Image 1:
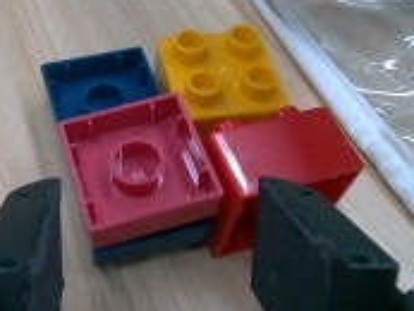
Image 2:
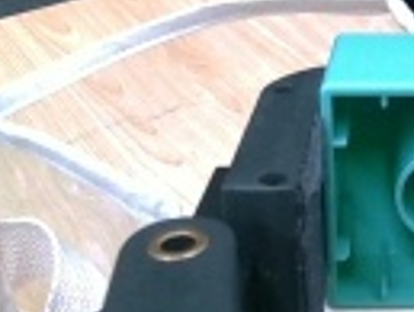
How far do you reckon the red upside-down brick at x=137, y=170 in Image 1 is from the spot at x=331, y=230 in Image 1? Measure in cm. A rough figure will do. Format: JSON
{"result_cm": 6}
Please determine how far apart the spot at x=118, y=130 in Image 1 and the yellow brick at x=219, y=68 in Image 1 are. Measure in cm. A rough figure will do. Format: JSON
{"result_cm": 4}
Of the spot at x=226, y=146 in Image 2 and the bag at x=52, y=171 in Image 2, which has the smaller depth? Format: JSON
{"result": "bag at x=52, y=171 in Image 2"}
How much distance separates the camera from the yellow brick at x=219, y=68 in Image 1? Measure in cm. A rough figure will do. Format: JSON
{"result_cm": 15}
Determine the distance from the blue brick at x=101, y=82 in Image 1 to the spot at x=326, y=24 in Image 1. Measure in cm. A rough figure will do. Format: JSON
{"result_cm": 9}
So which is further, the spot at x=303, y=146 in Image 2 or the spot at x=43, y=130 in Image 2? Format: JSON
{"result": "spot at x=43, y=130 in Image 2"}
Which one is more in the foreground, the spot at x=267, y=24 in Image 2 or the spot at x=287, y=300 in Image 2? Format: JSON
{"result": "spot at x=287, y=300 in Image 2"}
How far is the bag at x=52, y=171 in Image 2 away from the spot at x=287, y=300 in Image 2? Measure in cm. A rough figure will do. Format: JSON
{"result_cm": 16}
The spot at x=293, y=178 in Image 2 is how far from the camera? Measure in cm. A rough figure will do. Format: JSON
{"result_cm": 7}
